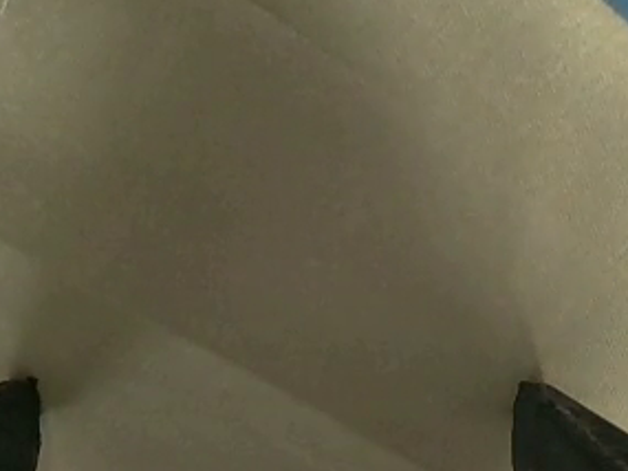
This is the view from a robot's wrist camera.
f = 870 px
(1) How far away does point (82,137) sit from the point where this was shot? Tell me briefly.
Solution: 12.1 centimeters.
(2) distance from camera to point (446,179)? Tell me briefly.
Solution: About 12.7 centimeters.
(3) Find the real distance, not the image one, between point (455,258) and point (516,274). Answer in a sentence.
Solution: That's roughly 1.0 centimeters.
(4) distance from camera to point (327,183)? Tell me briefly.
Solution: Maybe 12.6 centimeters.
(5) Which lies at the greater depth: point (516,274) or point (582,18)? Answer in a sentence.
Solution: Point (516,274), it's more distant.
